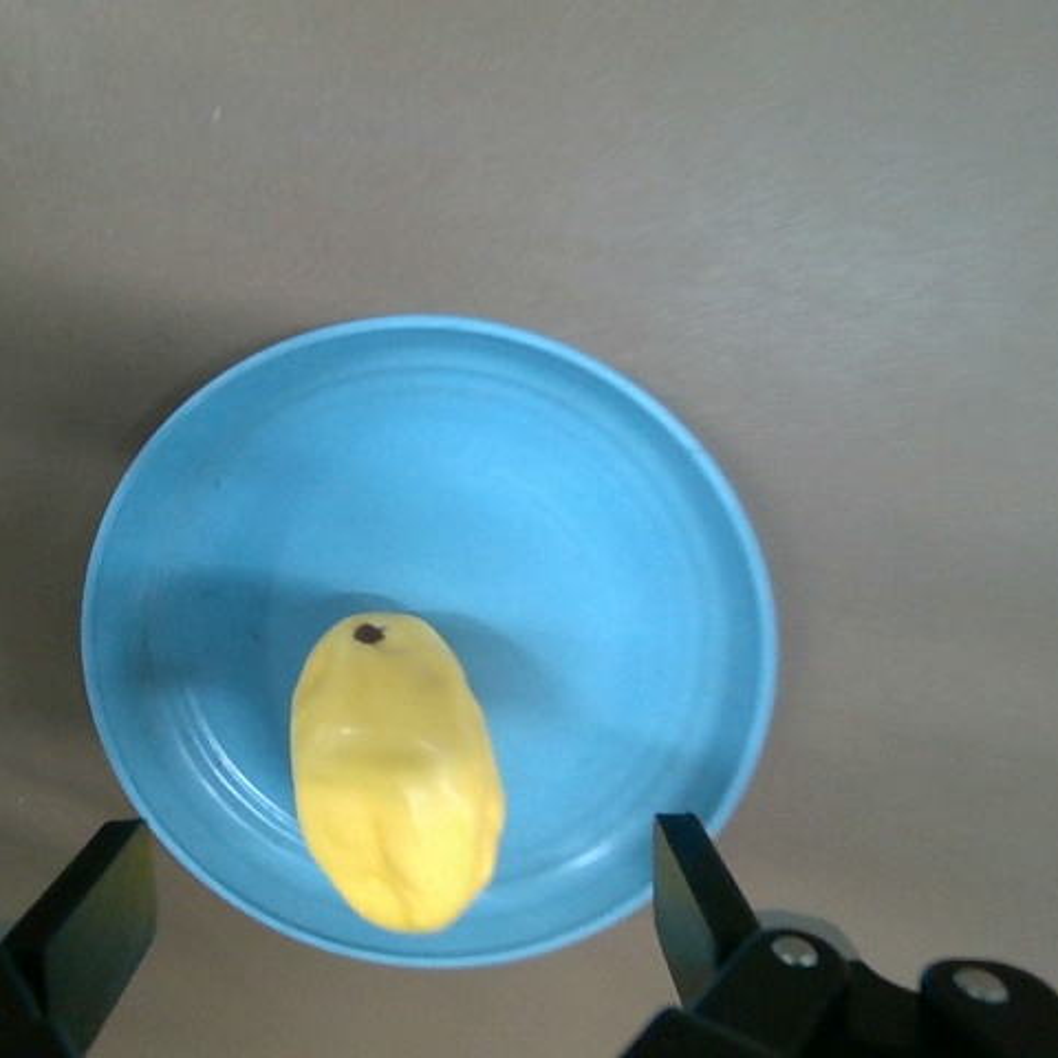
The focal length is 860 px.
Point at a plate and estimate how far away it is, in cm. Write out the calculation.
Position in the image: (452, 472)
Edges: (194, 873), (662, 405)
Apparent span = √((662 − 194)² + (873 − 405)²) = 662 px
Real span ≈ 19.6 cm
Depth = focal length × real span / apparent span = 860 × 19.6 / 662 = 25.5 cm
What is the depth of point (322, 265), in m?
0.24
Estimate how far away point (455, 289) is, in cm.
23.9
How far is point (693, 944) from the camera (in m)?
0.12
